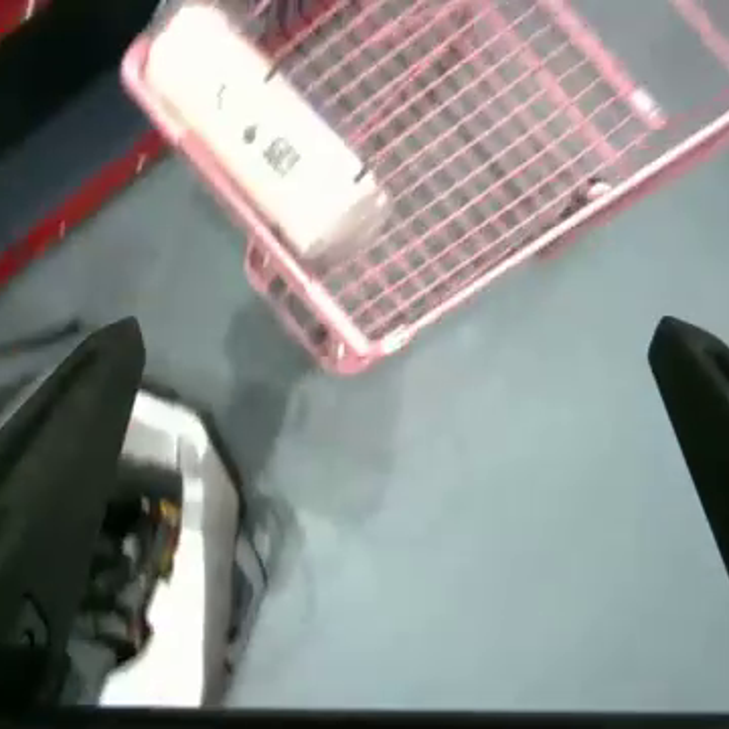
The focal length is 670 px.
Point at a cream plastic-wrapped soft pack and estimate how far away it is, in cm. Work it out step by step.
Position in the image: (288, 160)
Edge pixels: (225, 168), (303, 97)
Size in pixels = √((303 - 225)² + (168 - 97)²) = 105 px
Actual size ≈ 7.7 cm
Depth = focal length · actual size / size in pixels = 670 · 7.7 / 105 = 49.1 cm
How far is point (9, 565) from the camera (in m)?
0.076
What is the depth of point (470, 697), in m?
1.179
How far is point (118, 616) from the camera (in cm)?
101.1
